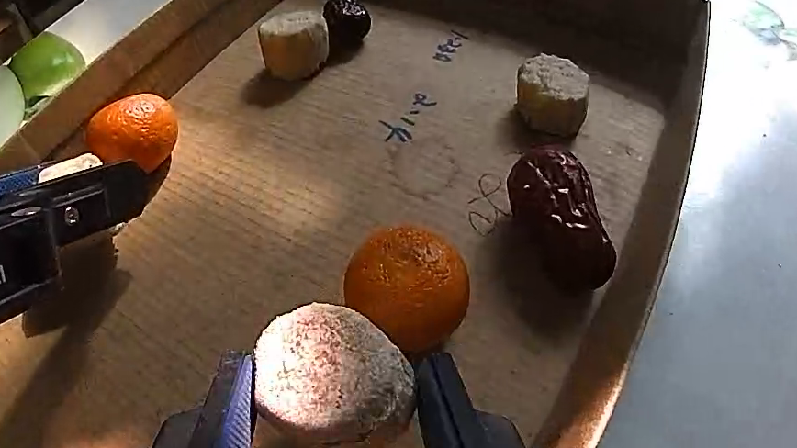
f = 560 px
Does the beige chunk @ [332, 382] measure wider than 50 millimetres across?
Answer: no
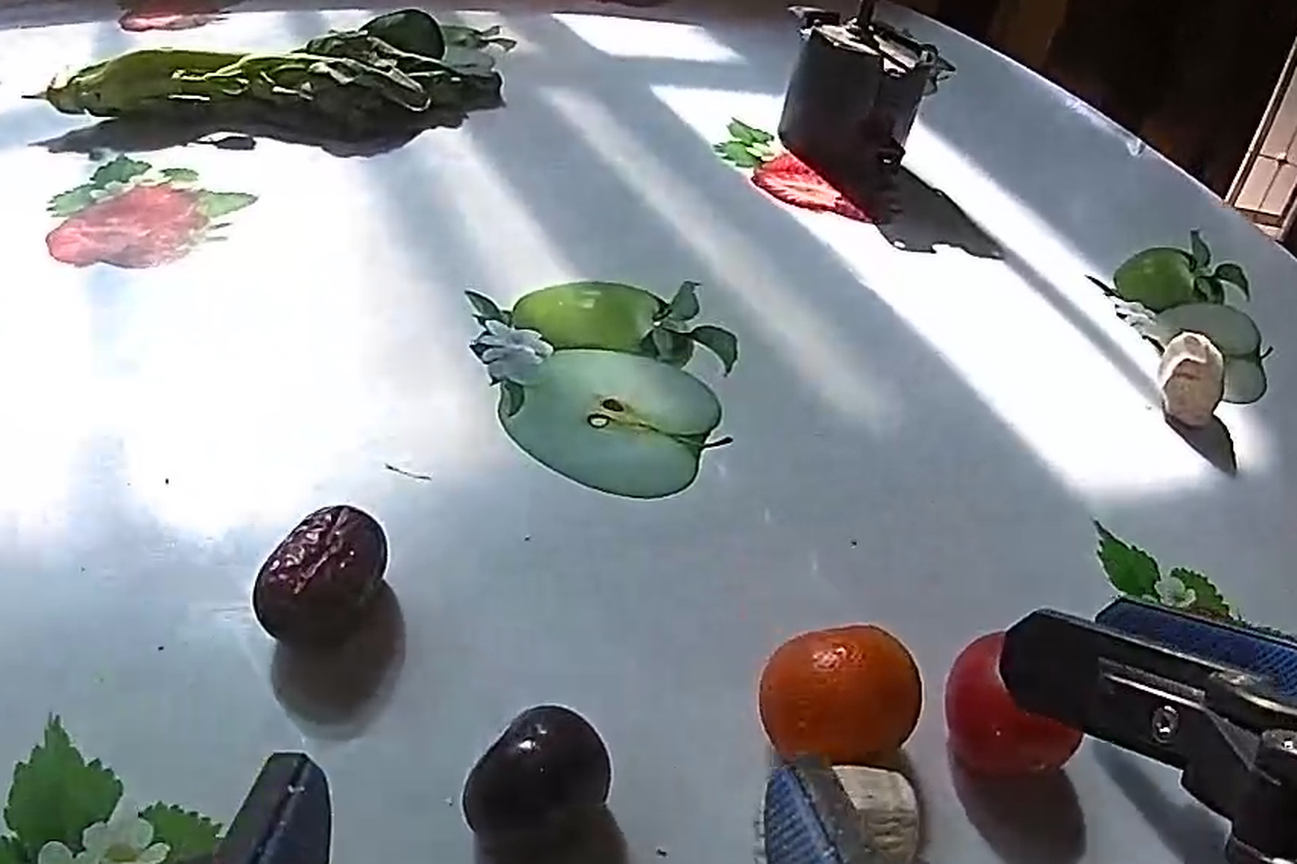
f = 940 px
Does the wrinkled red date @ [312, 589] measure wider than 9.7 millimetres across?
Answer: yes
